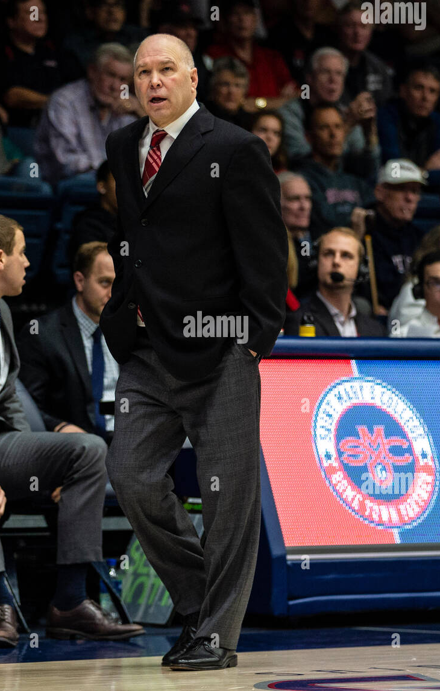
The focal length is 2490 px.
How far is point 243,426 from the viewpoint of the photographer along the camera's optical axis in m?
6.95

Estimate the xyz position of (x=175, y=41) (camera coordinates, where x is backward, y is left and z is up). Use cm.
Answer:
(-697, 12, 85)

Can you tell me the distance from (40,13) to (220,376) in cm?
920

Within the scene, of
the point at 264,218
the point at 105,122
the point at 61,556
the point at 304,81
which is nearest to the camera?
the point at 264,218

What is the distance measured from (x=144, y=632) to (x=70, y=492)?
583mm

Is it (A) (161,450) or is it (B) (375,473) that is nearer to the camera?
(A) (161,450)

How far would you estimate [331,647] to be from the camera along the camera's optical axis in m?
7.81

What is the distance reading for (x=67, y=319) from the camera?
35.1ft

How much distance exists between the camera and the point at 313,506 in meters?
8.94

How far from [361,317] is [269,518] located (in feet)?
12.3

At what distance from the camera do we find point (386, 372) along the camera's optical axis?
31.3 feet

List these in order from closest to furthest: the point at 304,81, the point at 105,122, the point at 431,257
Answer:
the point at 431,257 < the point at 105,122 < the point at 304,81

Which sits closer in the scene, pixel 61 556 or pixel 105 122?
pixel 61 556

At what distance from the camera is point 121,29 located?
16.4 m

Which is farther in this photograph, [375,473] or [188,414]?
[375,473]

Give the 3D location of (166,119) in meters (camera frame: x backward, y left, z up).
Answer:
(-7.07, 0.15, 0.64)

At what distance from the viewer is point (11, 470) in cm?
924

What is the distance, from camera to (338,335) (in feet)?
37.6

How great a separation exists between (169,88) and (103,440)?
9.94ft

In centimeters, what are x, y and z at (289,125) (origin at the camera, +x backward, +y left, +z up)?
(-1649, -46, 146)

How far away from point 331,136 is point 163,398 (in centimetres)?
903

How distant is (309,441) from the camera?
9.13 m

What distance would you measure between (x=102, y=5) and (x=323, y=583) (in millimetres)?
7850
